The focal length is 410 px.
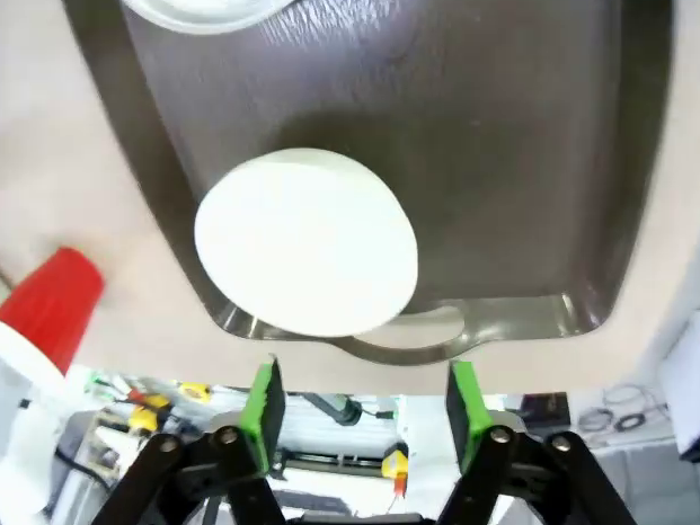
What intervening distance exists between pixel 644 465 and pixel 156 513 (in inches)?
134.36

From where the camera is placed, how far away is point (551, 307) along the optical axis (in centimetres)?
26.2

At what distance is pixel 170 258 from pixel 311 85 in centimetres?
18.5

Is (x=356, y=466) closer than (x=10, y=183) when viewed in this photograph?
No

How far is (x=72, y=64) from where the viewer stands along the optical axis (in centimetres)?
19.6

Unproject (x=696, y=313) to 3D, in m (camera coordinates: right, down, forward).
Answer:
(1.530, 0.218, 1.339)

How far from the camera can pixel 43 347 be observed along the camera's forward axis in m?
0.25

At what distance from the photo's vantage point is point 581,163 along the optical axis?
19.5 cm

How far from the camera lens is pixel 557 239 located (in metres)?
0.23

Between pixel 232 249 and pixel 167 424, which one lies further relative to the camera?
pixel 167 424

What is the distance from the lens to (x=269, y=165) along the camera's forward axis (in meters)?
0.17

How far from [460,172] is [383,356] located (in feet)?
0.46

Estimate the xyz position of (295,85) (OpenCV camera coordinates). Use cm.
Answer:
(-2.8, -9.0, 19.3)

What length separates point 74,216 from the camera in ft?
0.94

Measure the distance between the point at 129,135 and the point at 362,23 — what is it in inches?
5.57

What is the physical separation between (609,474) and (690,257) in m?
3.03

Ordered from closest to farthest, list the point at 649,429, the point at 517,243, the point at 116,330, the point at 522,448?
the point at 522,448 → the point at 517,243 → the point at 116,330 → the point at 649,429

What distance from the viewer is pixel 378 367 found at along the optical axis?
14.08 inches

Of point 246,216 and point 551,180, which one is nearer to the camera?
point 246,216

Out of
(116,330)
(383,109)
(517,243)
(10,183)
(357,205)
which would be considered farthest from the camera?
(116,330)

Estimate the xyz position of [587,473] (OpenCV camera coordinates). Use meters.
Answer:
(0.057, 0.051, 0.078)

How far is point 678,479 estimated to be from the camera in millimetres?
2096

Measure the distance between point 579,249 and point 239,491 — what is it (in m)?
0.24
